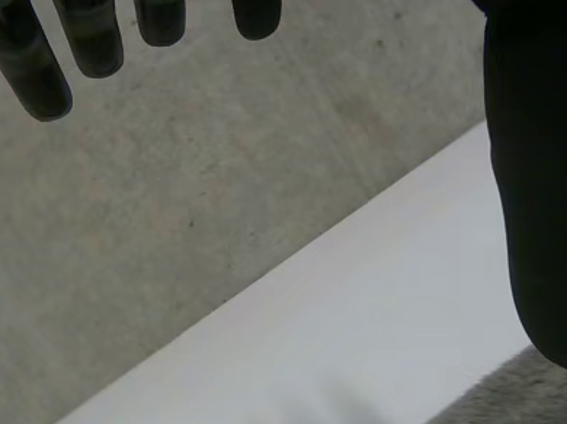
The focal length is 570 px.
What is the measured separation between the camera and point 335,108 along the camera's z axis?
69.7 centimetres

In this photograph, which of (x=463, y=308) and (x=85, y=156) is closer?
(x=463, y=308)

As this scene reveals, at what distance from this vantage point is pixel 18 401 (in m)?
0.637

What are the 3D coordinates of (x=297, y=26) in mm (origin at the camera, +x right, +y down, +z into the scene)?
(16, -213, 676)

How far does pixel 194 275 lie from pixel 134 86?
8.82 inches

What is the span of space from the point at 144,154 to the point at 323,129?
212 mm

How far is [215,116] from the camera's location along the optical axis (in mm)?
663

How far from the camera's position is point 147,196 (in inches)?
25.65

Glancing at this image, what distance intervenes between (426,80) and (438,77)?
16 millimetres

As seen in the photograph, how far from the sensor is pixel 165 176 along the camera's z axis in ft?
2.147

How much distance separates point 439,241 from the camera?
0.530m

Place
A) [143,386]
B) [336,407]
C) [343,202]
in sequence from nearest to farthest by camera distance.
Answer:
[336,407] < [143,386] < [343,202]

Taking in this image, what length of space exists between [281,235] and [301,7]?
0.873 ft

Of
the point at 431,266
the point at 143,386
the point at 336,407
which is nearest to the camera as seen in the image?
the point at 336,407

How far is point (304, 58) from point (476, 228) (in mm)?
297

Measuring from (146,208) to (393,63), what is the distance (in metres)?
0.344

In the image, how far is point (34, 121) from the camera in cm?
61.6

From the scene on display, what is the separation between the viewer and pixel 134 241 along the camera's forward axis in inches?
25.69

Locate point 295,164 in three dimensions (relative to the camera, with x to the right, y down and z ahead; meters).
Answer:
(0.015, -0.056, 0.691)

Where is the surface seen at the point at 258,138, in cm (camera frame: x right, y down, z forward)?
(-3.0, -8.5, 67.7)

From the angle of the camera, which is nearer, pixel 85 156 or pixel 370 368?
pixel 370 368

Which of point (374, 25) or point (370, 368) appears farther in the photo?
point (374, 25)

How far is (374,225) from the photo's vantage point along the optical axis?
641 mm
